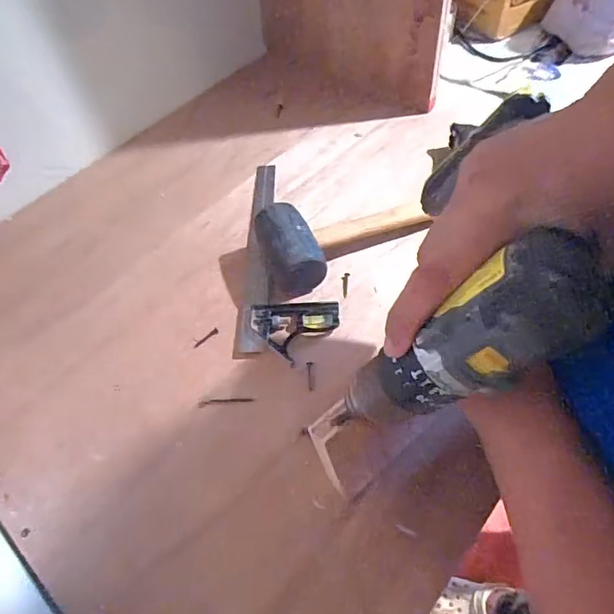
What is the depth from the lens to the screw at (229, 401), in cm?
46.4
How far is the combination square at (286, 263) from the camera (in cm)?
57.3
